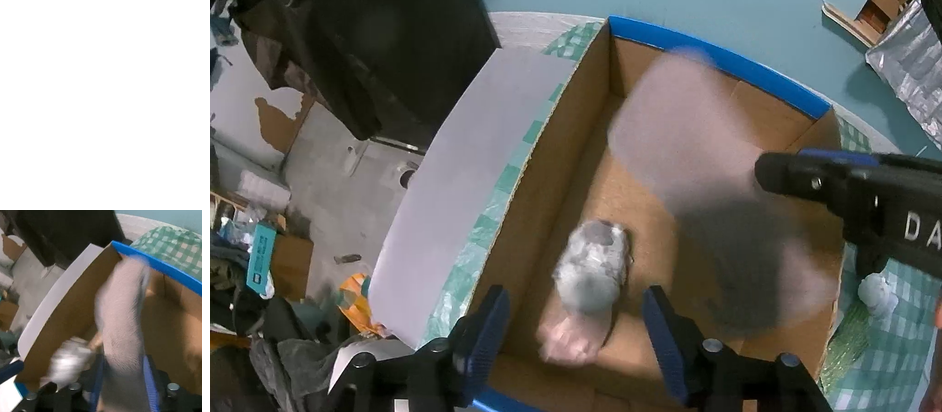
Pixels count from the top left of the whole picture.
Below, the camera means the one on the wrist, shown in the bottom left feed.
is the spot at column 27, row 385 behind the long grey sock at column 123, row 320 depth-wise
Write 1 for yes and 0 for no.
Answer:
1
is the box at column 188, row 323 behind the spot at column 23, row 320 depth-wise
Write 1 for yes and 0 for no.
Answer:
0
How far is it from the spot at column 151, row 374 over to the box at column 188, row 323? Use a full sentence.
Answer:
The actual distance between the spot at column 151, row 374 and the box at column 188, row 323 is close to 19.0 cm.
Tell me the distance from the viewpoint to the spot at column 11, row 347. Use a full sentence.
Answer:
The spot at column 11, row 347 is at a depth of 139.7 cm.
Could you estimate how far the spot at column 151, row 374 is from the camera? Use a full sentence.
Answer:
Measured from the camera, the spot at column 151, row 374 is 8.4 cm away.
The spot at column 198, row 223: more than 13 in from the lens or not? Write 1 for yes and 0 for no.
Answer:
1
